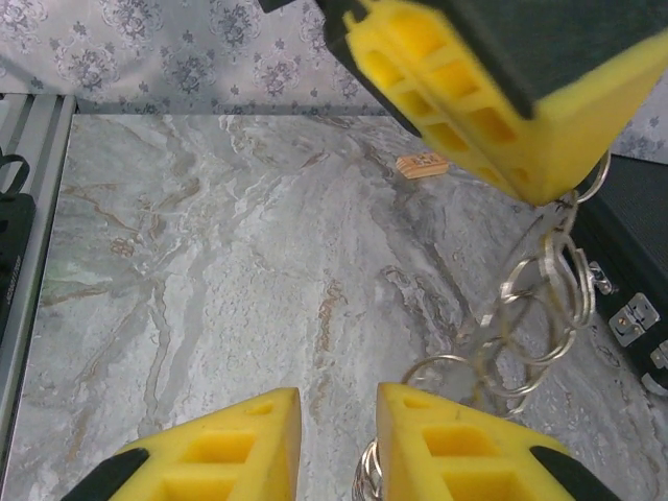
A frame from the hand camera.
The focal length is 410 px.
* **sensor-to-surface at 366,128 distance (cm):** 57.4
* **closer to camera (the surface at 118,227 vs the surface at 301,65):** surface at 118,227
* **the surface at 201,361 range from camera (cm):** 27.5
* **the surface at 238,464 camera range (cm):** 6.1
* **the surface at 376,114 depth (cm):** 66.6
